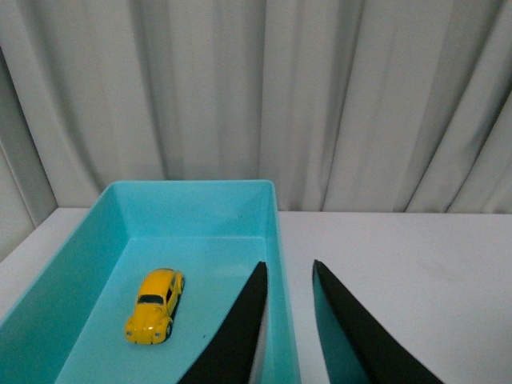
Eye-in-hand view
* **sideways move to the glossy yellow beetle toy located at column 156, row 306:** 122 millimeters left
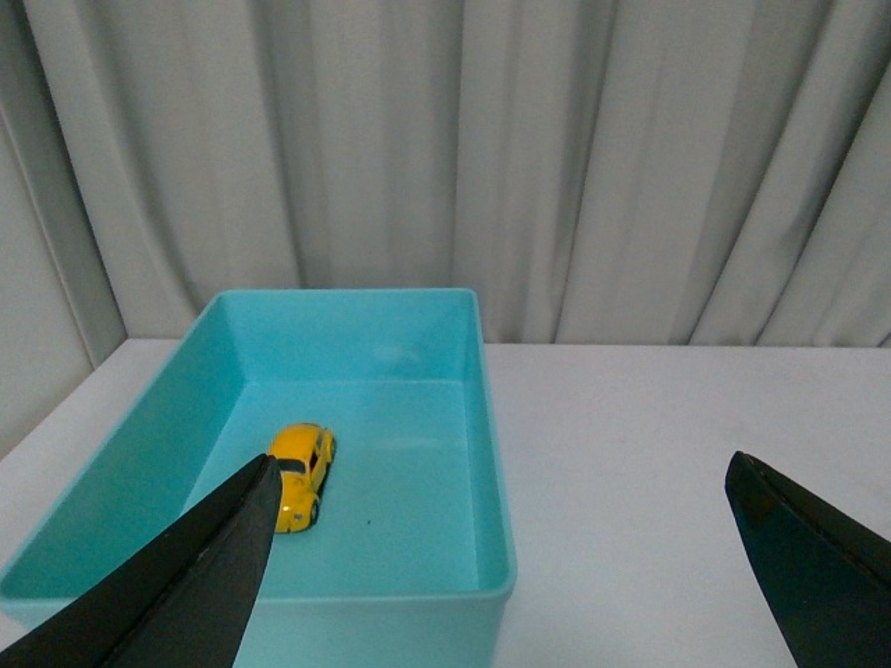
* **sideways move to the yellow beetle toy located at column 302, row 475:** 109 millimeters left
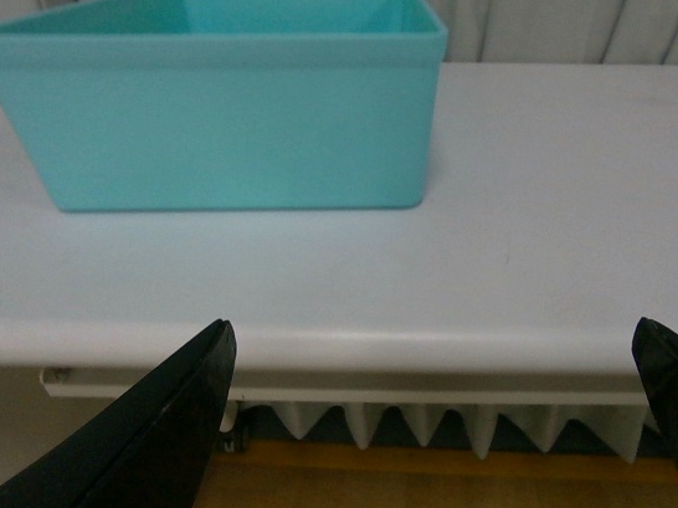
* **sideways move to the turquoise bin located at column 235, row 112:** 94 millimeters left
